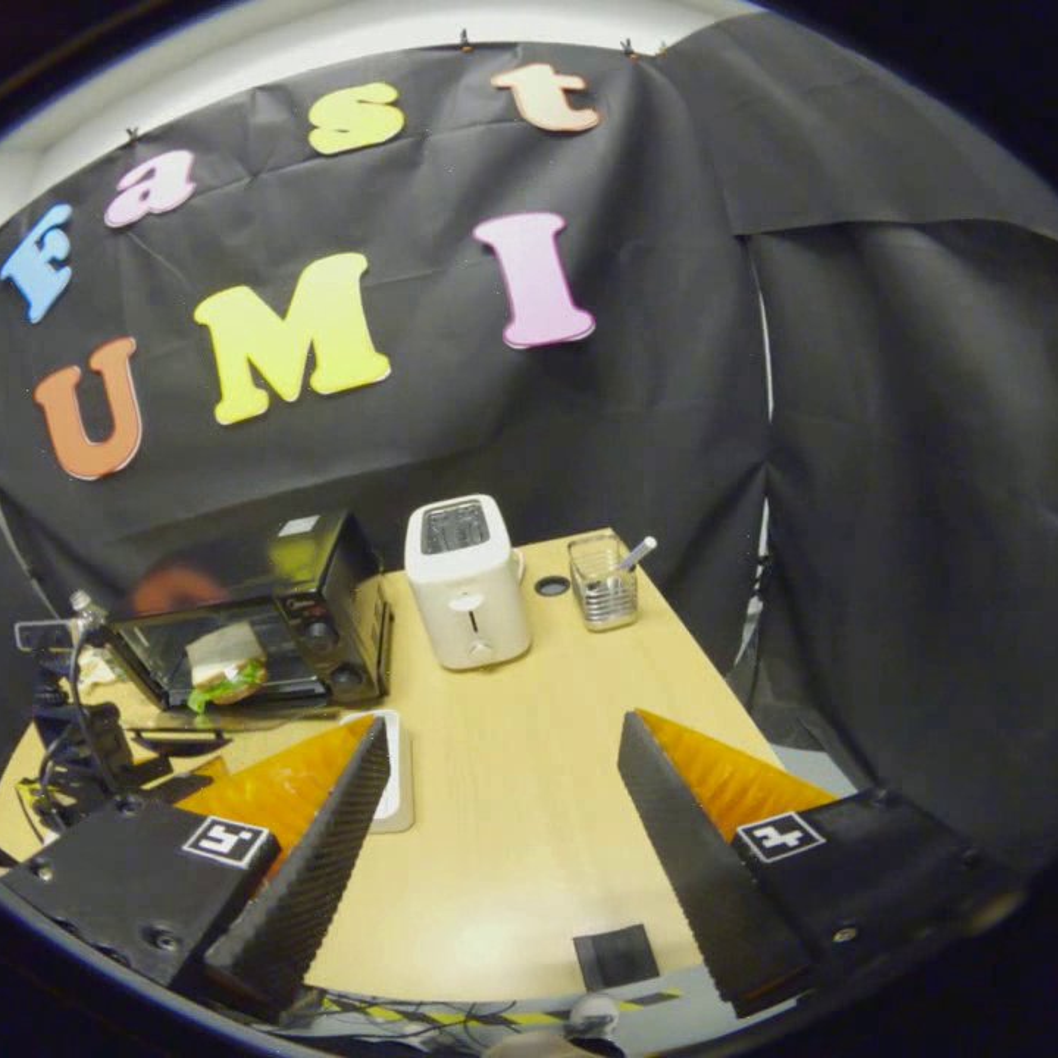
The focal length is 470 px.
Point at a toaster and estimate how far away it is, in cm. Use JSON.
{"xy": [462, 581], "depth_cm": 47.8}
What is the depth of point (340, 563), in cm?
50.7
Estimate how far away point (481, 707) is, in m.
0.48
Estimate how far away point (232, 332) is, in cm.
72.9
